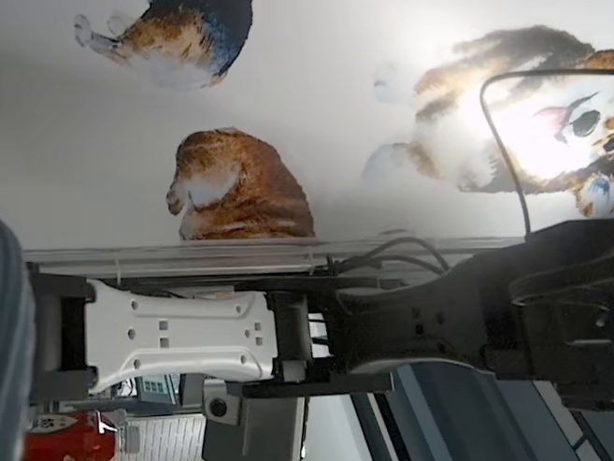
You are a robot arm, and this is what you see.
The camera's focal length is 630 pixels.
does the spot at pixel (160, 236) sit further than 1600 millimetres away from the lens no
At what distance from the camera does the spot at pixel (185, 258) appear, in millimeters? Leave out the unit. 785
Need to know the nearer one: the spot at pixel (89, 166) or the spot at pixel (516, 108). spot at pixel (89, 166)
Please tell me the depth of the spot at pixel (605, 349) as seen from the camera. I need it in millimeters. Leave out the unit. 341
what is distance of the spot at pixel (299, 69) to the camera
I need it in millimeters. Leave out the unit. 660
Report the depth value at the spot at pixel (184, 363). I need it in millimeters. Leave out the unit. 434
